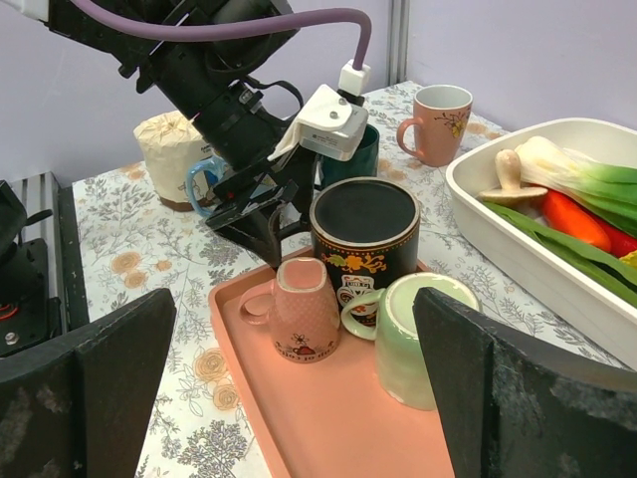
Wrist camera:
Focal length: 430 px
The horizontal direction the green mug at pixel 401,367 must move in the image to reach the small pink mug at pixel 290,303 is left.
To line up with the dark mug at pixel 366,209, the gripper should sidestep right.
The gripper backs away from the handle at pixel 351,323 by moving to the left.
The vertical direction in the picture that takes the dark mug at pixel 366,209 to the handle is down.
